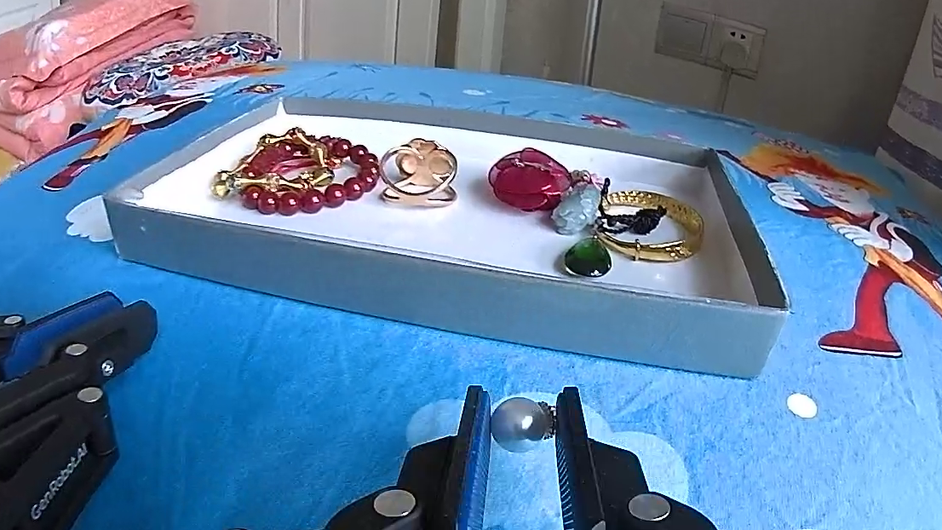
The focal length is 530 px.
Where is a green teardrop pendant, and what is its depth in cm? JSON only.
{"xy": [588, 257], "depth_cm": 22.6}
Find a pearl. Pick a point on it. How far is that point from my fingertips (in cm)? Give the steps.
Where the fingertips would meet: pixel (528, 421), depth ≈ 12.9 cm
Pearl: pixel (522, 423), depth ≈ 11.9 cm
Forward = object depth - fingertip depth = 11.9 - 12.9 = -1.0 cm
Right of the fingertips ≈ -0.1 cm
Down from the fingertips ≈ -0.3 cm
Total distance = √(forward² + right² + down²) = √((-1.0)² + (-0.1)² + (-0.3)²) = 1.0 cm
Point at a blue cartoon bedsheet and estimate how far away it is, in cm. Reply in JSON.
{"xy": [915, 423], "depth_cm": 16.3}
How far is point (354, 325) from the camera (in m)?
0.185
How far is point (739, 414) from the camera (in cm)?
16.6
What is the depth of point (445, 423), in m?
0.153
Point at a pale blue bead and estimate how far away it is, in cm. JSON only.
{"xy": [574, 216], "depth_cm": 24.6}
